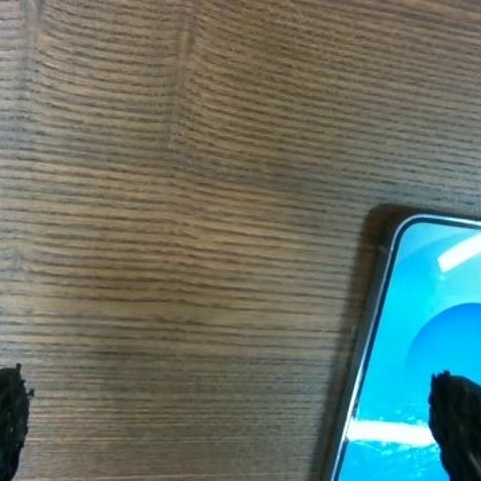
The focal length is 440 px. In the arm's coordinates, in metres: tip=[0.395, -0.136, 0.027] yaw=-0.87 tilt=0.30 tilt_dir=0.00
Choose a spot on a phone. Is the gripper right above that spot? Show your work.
Phone: at (474, 278)
Going straight down, the gripper lands at: (210, 324)
Offset right in the picture ≈ 0.084 m
Offset up in the picture ≈ 0.013 m
Picture right, in the arm's axes = (cos(yaw), sin(yaw)) = (cos(-0.87), sin(-0.87)) = (0.645, -0.764)
Picture up, in the arm's axes = (-sin(yaw), cos(yaw)) = (0.764, 0.645)
Move = offset right × picture right + offset up × picture up = 0.084 × (0.645, -0.764) + 0.013 × (0.764, 0.645) = (0.064, -0.056) m
Target = tip + move = (0.395, -0.136) + (0.064, -0.056) = (0.459, -0.192) m
Length of the move = √(0.064² + (-0.056)²) = 0.085 m
Lined up (within 0.02 m)? 0.085 ≥ 0.02, so no
